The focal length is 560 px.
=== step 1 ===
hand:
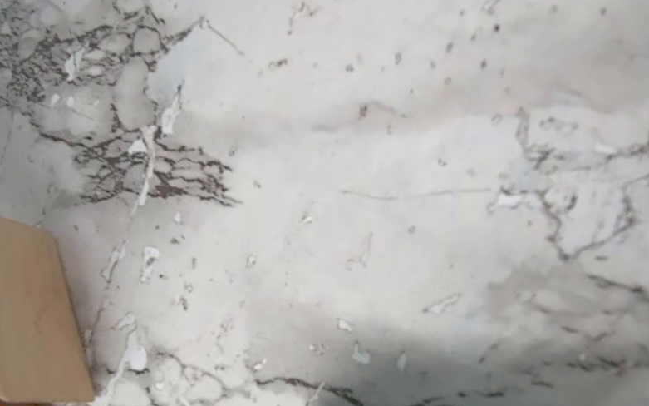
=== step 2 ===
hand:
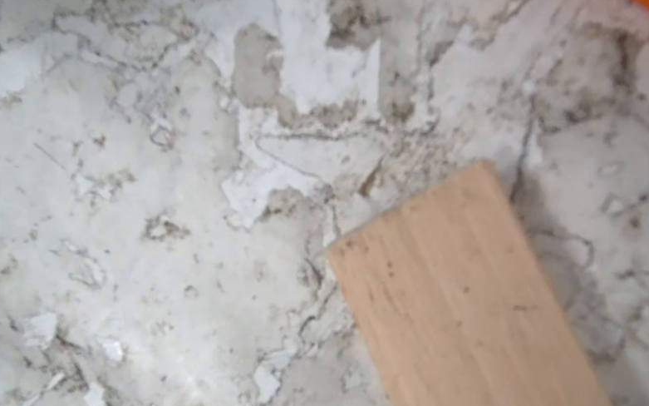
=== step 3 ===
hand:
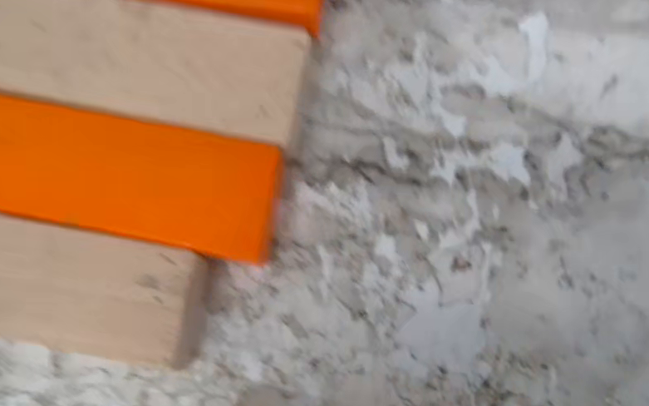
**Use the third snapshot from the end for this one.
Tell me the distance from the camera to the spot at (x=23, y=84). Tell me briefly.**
Close to 204 mm.

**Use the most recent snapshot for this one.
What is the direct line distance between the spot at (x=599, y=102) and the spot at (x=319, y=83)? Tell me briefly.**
Just about 78 mm.

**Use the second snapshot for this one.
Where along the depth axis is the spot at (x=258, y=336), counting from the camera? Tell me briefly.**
101 mm, roughly.

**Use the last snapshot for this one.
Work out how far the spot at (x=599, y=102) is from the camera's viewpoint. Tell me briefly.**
163 mm, roughly.

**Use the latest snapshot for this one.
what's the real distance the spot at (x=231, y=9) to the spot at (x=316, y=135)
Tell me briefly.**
38 mm or so.

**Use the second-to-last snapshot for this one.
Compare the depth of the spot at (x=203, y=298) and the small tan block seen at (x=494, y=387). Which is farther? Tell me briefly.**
The spot at (x=203, y=298), I'd say.

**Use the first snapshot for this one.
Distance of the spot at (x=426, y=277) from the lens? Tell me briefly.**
Somewhere near 119 mm.

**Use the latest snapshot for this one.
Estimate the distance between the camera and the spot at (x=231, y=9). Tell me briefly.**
Around 158 mm.

